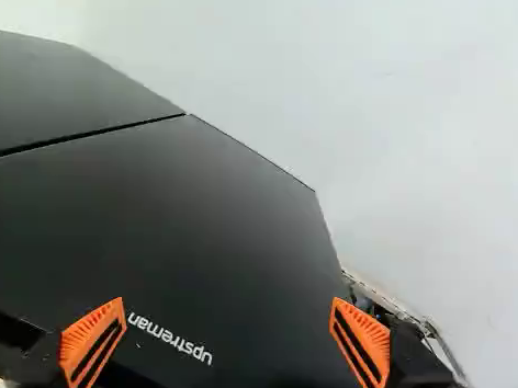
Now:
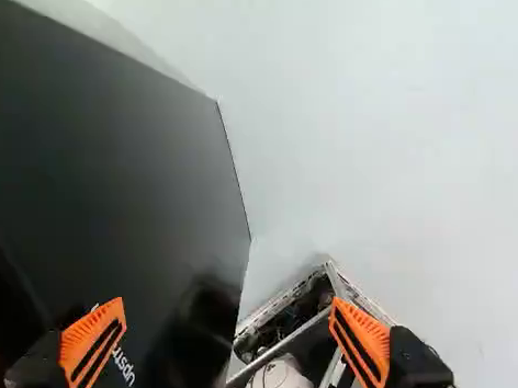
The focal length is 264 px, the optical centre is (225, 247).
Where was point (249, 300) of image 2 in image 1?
hidden
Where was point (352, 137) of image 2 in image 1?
[332, 131]
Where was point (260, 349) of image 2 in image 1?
hidden
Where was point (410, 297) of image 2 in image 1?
[411, 277]
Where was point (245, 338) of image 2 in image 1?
hidden
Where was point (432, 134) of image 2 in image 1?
[415, 117]
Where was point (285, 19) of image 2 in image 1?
[249, 24]
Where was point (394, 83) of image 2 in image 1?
[368, 72]
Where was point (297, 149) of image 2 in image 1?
[280, 150]
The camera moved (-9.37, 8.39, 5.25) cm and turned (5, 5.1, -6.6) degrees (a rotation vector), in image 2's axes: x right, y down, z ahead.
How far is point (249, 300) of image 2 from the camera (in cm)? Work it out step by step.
Same point in image 1: hidden, so can't triangulate
Depth ≈ 103.9 cm
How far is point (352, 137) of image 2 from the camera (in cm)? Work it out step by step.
Same point in image 1: (332, 131)
Lens distortion: small
Without the rotation = (332, 131) rotated by (-5, -5.1, 6.6) degrees = (313, 171)
Disparity in x = 313 - 352 = -39 px
Pixels from centre = 313 - 225 = 88 px
Depth = (focal length * move right - pixels from centre * move ahead) / disparity = (264 * (-9.37) - 88 * 5.25) / (-39) = (-2473.68 - 462) / (-39) = -2935.68 / (-39) = 75.3 cm
